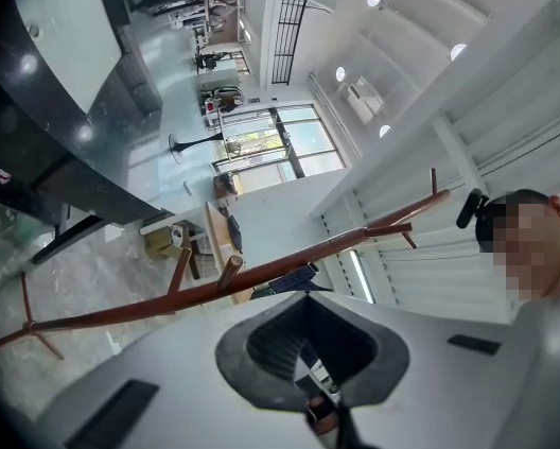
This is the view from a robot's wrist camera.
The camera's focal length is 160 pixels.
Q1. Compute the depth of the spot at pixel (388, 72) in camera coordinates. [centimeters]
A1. 280.1

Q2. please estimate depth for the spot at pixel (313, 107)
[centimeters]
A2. 576.1

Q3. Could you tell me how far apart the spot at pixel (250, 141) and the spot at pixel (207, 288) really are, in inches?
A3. 224.5

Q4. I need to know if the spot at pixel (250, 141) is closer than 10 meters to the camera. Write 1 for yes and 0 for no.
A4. 1

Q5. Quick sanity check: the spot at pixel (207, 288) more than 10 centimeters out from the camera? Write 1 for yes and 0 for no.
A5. 1

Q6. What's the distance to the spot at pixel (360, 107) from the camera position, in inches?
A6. 172.3

